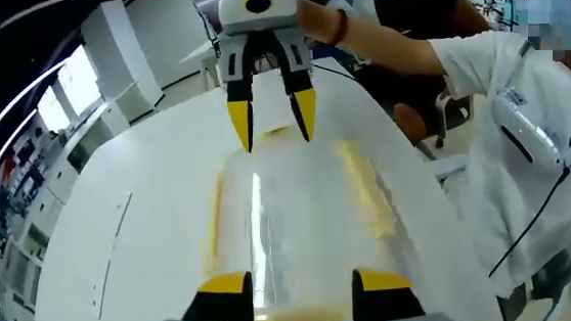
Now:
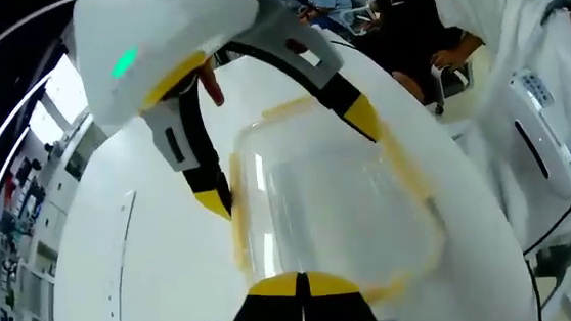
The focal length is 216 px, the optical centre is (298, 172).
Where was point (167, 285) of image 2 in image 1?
[150, 281]
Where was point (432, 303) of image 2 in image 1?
out of view
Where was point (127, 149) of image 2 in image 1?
[129, 152]
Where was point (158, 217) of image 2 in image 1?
[150, 218]
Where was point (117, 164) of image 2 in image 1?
[118, 164]
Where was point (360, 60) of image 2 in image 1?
[356, 89]
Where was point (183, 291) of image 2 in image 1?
[164, 288]
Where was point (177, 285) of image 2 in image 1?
[160, 282]
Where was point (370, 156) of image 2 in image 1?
[351, 182]
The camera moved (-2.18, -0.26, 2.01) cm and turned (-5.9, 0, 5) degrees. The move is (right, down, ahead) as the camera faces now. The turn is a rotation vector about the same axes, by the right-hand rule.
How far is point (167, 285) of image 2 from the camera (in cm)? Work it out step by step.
Same point in image 1: (150, 281)
Lens distortion: too large to triangulate
Depth ≈ 23.1 cm
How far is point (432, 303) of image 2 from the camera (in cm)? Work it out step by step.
Same point in image 1: out of view, so can't triangulate
Depth ≈ 14.7 cm
